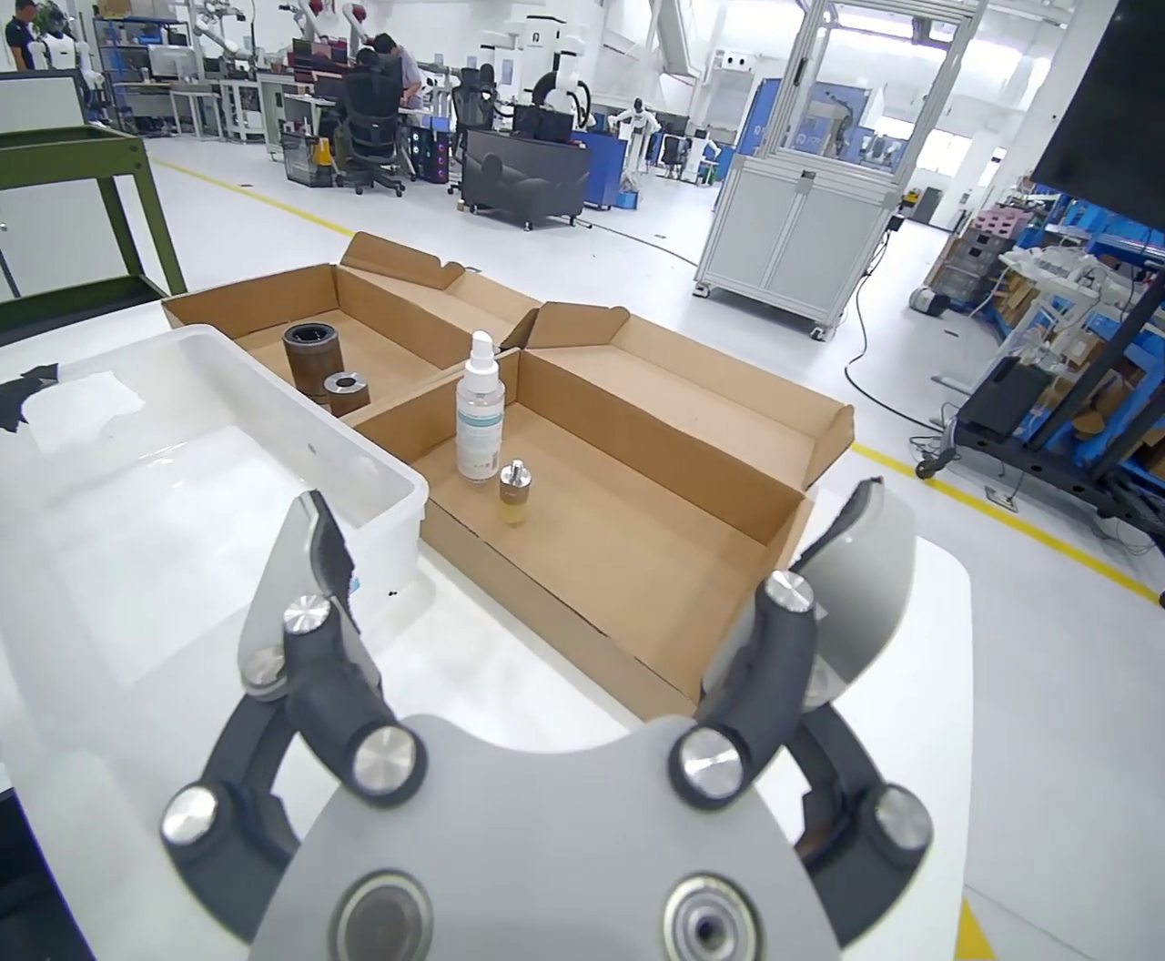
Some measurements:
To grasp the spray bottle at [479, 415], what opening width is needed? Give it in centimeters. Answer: 3.9 centimeters.
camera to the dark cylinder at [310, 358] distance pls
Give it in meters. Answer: 0.424 meters.
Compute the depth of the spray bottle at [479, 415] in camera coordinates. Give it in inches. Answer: 14.1 inches.
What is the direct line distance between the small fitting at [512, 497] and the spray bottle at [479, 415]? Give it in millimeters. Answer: 73 millimeters.
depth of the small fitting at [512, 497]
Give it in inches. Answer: 14.2 inches.
